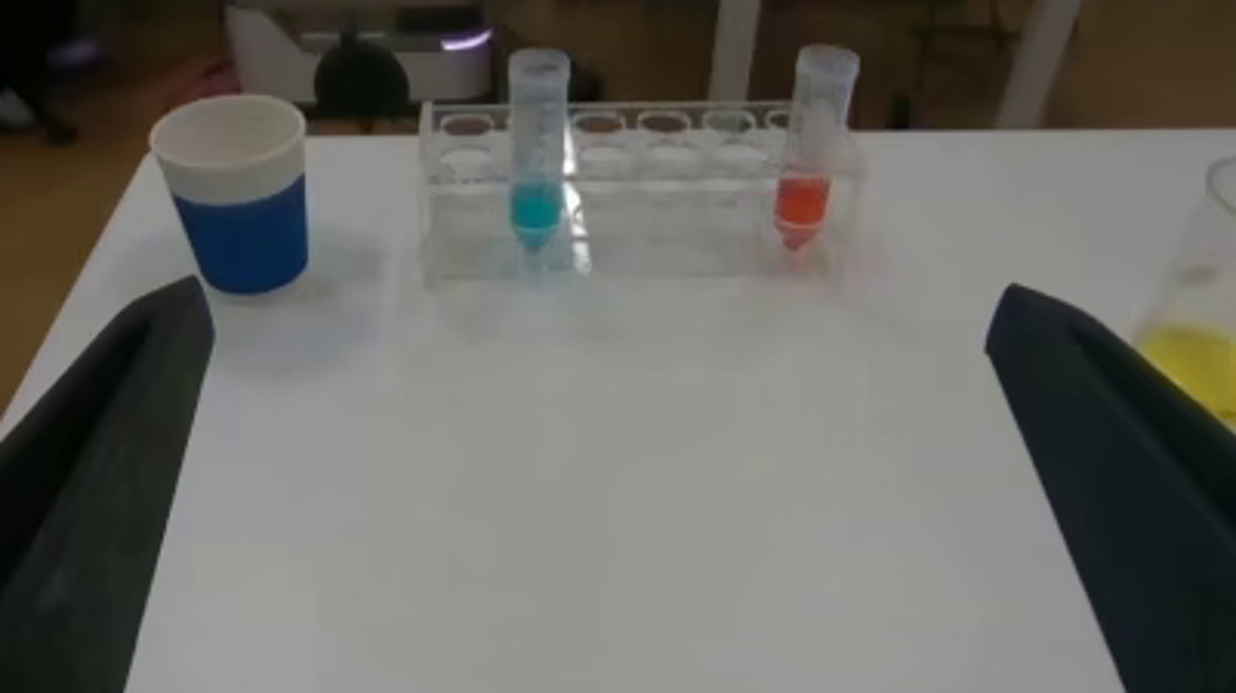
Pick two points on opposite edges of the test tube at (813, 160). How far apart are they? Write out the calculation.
Actual size ≈ 10.5 cm
Edges: (802, 243), (830, 48)
Size in the image = √((830 - 802)² + (243 - 48)²) = 197 px
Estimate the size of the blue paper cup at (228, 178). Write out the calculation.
Actual size ≈ 10.2 cm
Edges: (226, 96), (232, 290)
Size in the image = √((232 - 226)² + (290 - 96)²) = 194 px
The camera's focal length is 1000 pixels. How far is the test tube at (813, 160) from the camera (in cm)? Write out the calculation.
Depth = focal length × actual size / size in the image = 1000 × 10.5 / 197 = 53.3 cm
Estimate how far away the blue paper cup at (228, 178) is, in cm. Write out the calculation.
Depth = focal length × actual size / size in the image = 1000 × 10.2 / 194 = 52.6 cm
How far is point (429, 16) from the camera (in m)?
2.149
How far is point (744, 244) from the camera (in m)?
0.567
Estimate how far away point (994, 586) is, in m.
0.404
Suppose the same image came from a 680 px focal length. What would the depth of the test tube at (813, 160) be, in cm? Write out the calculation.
Depth = focal length × actual size / size in the image = 680 × 10.5 / 197 = 36.2 cm
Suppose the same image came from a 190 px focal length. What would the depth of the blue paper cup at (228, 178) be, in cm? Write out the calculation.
Depth = focal length × actual size / size in the image = 190 × 10.2 / 194 = 10.0 cm
